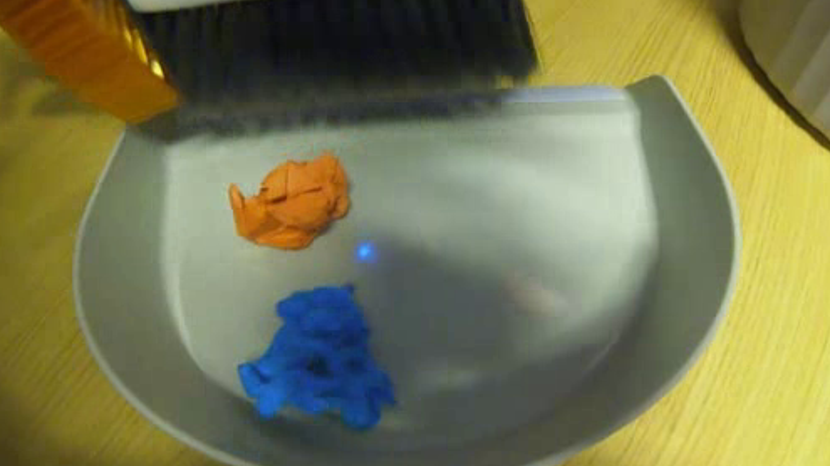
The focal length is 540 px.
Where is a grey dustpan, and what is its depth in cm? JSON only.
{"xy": [497, 290], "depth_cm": 15.7}
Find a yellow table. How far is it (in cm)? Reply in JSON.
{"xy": [829, 424], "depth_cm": 12.4}
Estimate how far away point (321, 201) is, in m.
0.166
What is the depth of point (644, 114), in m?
0.167
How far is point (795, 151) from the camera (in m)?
0.186
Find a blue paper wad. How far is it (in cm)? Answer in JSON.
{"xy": [322, 377], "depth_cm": 14.5}
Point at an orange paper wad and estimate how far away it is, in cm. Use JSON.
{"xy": [290, 201], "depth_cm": 16.7}
